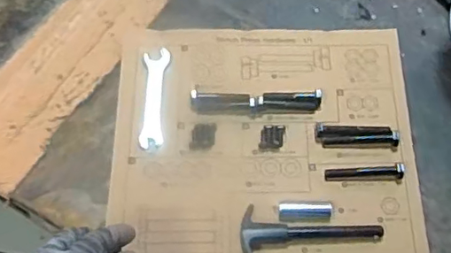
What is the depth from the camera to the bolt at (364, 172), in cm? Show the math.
Edges: (324, 173), (405, 171)
Physical size parallel to the image plane ~ 7.9 cm
Size in pixels = sqrt((405 - 324)**2 + (173 - 171)**2) = 81 px
Focal length ~ 540 px
Depth = focal length * physical size / size in pixels = 540 * 7.9 / 81 = 52.7 cm
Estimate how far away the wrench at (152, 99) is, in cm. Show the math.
Edges: (160, 48), (155, 151)
Physical size parallel to the image plane ~ 10.7 cm
Size in pixels = sqrt((160 - 155)**2 + (151 - 48)**2) = 103 px
Depth = focal length * physical size / size in pixels = 540 * 10.7 / 103 = 56.1 cm
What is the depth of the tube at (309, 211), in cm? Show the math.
Edges: (277, 210), (333, 210)
Physical size parallel to the image plane ~ 5.2 cm
Size in pixels = 333 - 277 = 56 px
Depth = focal length * physical size / size in pixels = 540 * 5.2 / 56 = 50.1 cm
